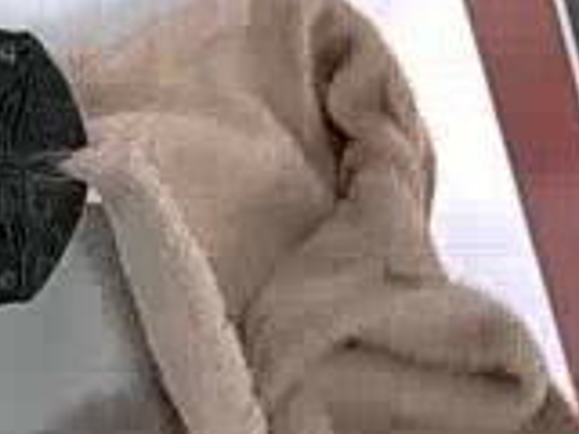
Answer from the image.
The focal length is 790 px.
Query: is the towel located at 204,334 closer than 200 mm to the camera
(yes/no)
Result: no
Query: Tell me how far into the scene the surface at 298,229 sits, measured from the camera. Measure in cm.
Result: It's about 35.7 cm away.
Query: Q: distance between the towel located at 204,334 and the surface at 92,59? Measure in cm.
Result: It's about 10.8 cm.
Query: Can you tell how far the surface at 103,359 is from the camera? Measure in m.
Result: It's about 0.282 m away.
